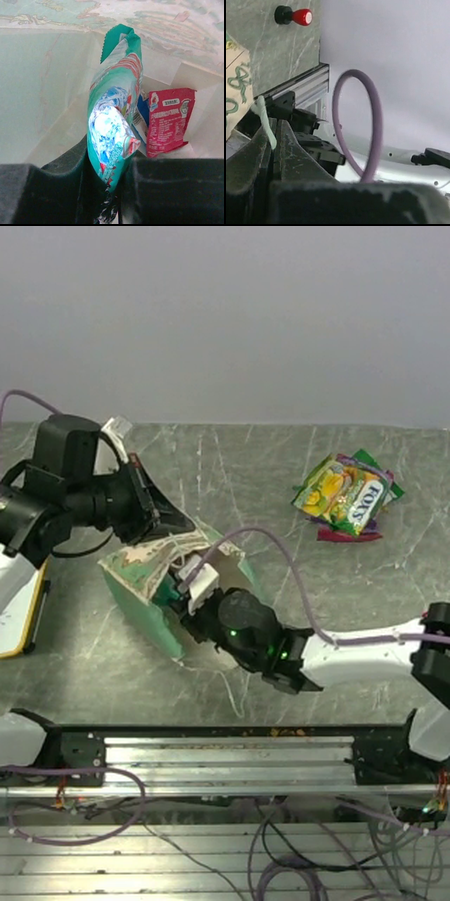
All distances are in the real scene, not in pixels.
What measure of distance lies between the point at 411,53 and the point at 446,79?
4.07 inches

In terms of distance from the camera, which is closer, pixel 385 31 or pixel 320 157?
pixel 320 157

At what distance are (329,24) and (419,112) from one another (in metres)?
0.344

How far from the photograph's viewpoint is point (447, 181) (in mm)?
403

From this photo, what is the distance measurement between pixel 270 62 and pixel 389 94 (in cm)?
36.0

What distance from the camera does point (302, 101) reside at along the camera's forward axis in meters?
0.795

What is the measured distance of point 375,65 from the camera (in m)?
0.818

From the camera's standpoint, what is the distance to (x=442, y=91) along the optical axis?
2.524 feet

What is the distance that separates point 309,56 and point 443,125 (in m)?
0.392

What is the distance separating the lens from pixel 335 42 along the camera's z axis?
2.768 feet

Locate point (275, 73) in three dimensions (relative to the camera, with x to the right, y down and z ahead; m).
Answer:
(-0.145, -0.088, 0.656)

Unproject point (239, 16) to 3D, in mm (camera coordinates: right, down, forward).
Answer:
(-182, -176, 505)

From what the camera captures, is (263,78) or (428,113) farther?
(428,113)

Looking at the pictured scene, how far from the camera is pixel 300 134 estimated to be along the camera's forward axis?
0.373 meters

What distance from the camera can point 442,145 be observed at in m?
0.830

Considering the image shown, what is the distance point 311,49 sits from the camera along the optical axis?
77.8cm

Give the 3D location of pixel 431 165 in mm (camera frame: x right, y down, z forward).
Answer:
(126, 73, 433)

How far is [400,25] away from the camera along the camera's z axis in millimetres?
744

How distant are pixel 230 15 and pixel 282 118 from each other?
9.40 inches

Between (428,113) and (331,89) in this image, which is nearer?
(428,113)

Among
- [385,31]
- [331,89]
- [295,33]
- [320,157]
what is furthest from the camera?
[331,89]

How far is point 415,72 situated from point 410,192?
2.538ft

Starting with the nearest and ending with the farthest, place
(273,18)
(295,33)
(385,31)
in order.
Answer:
(273,18), (295,33), (385,31)
